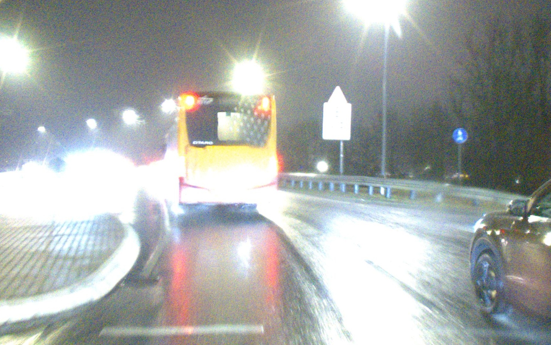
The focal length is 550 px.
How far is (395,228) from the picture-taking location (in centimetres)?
1170

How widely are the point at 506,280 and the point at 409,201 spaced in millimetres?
12057

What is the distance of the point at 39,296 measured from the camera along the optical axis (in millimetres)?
5600

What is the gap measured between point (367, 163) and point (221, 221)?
1326cm

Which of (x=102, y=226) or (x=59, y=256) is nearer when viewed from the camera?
(x=59, y=256)

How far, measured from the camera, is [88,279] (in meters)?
6.39

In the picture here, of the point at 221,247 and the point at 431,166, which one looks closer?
the point at 221,247

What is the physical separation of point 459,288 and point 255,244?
24.6 feet

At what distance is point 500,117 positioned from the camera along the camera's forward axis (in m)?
22.9

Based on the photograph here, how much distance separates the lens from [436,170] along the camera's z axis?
69.2 meters

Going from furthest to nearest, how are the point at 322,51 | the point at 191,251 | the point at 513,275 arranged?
the point at 322,51 → the point at 191,251 → the point at 513,275

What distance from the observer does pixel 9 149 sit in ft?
20.4

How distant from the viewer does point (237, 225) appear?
43.3 feet

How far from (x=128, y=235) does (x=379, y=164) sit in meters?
17.2

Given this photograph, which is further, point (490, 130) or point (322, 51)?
point (322, 51)

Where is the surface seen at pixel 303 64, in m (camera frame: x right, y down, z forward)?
(1.32, -4.76, 25.19)

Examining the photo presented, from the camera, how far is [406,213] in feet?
47.9

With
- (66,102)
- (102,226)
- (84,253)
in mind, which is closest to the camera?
(66,102)

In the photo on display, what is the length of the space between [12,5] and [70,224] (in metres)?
6.82

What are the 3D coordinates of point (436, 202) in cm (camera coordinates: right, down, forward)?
(482, 86, 1620)

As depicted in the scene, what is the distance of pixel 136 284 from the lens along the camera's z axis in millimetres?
6787

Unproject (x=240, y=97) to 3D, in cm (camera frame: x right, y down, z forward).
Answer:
(-84, -175, 1338)

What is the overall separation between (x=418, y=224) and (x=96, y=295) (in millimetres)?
8539
